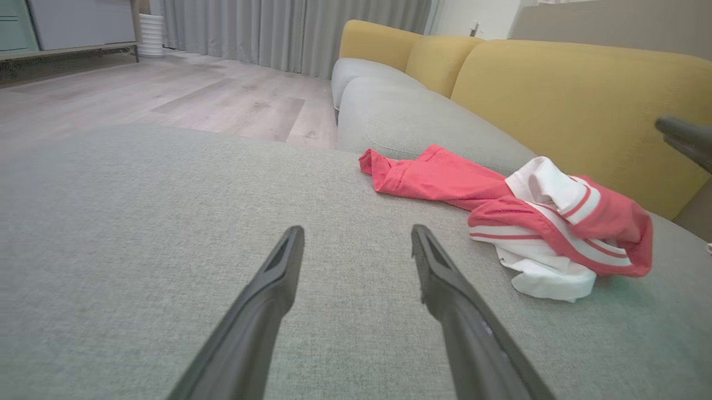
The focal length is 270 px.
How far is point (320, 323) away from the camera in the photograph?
165 mm

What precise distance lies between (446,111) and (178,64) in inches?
104.27

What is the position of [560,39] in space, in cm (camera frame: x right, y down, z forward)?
(93.2, -79.7, 120.5)

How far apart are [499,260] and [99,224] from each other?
32.0 cm

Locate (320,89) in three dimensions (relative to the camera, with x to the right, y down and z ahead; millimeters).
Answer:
(-372, -1244, 2725)

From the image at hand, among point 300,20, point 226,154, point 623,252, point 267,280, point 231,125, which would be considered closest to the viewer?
point 267,280

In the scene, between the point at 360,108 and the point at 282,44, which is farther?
the point at 282,44

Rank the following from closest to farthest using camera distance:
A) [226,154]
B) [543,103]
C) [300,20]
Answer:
[226,154] → [543,103] → [300,20]

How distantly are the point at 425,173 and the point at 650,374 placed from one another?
0.254m

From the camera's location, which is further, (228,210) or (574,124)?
(574,124)

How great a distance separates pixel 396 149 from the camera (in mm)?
613

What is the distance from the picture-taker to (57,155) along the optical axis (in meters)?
0.267

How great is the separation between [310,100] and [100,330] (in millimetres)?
2340

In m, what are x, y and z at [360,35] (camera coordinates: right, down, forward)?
(0.027, -1.640, 2.489)

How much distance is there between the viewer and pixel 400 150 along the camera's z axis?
61.3cm

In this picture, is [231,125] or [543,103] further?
[231,125]

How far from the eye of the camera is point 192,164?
11.30 inches

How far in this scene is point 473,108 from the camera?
51.42 inches

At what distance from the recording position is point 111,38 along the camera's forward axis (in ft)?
6.191

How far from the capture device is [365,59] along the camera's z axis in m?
2.574

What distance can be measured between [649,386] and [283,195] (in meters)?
0.317

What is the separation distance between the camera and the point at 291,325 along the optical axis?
6.30 inches

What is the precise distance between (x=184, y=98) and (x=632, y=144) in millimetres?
2072
